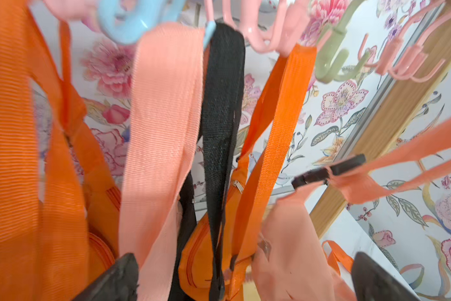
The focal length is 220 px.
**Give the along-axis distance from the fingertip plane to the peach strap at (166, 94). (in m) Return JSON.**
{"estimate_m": 0.064}

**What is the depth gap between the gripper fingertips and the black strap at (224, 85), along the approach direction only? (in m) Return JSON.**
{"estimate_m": 0.084}

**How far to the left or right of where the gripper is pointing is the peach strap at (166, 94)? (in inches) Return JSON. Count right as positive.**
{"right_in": -1.8}

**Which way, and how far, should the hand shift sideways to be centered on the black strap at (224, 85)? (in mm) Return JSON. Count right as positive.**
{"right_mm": -15}

